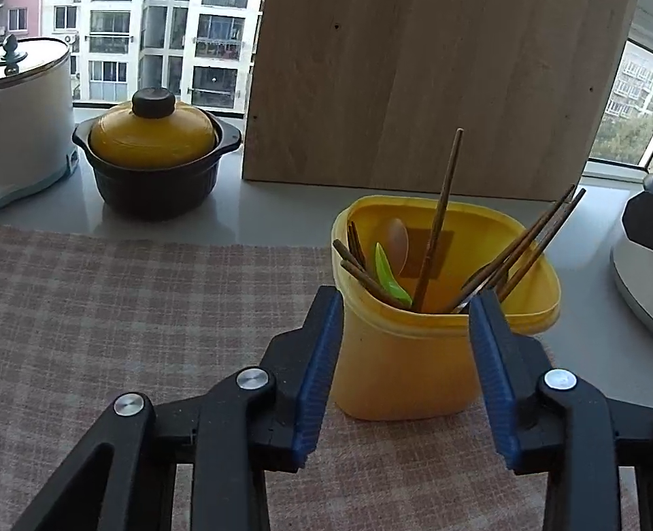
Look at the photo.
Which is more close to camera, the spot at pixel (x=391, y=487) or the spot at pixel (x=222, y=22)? spot at pixel (x=391, y=487)
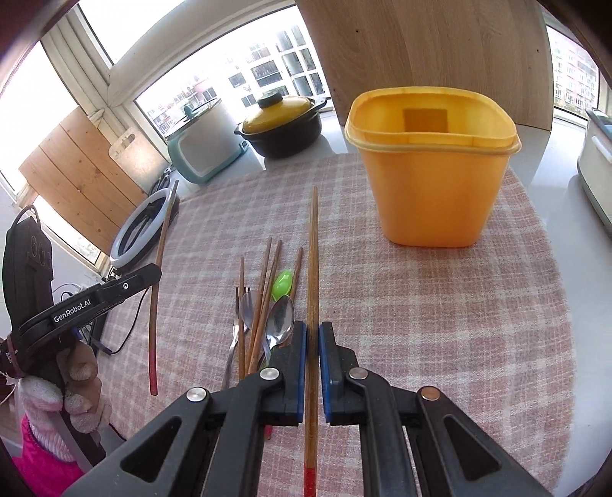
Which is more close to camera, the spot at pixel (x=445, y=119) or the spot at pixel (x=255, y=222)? spot at pixel (x=445, y=119)
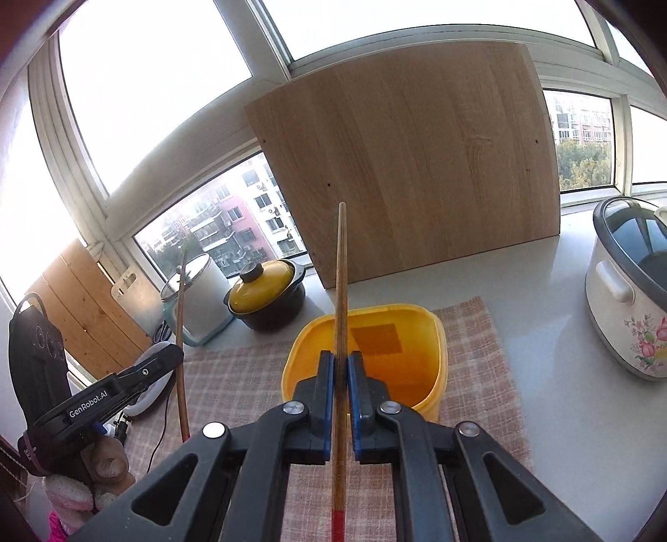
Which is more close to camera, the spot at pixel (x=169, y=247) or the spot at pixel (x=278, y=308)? spot at pixel (x=278, y=308)
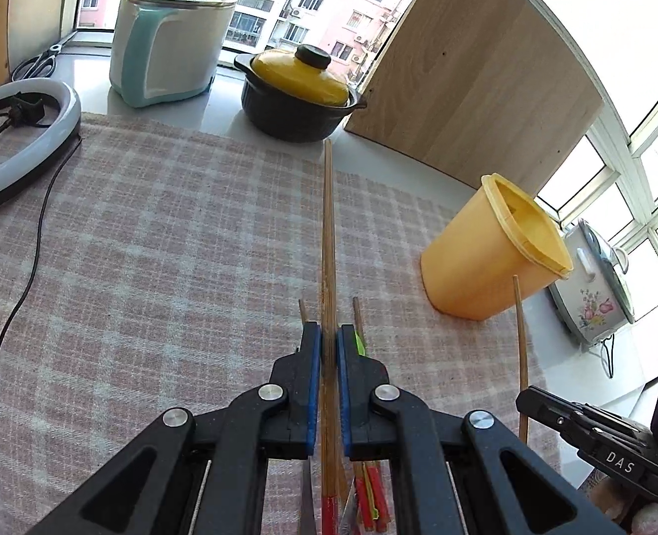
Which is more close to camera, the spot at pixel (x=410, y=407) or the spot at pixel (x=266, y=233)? spot at pixel (x=410, y=407)
